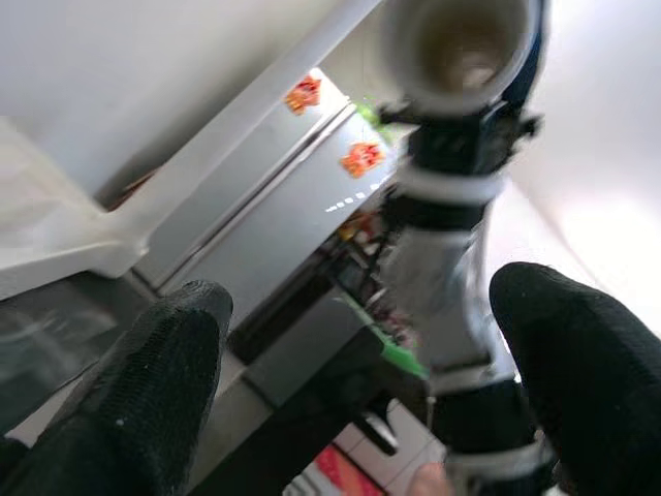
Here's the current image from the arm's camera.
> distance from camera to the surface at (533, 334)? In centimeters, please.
8.3 centimeters.
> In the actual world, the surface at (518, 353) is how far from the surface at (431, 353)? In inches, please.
7.7 inches.
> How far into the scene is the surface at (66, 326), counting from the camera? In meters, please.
0.302 meters.
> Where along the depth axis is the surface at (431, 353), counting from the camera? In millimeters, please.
278 millimeters.
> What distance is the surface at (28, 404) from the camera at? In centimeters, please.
22.0 centimeters.
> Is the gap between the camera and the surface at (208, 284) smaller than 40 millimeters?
No.
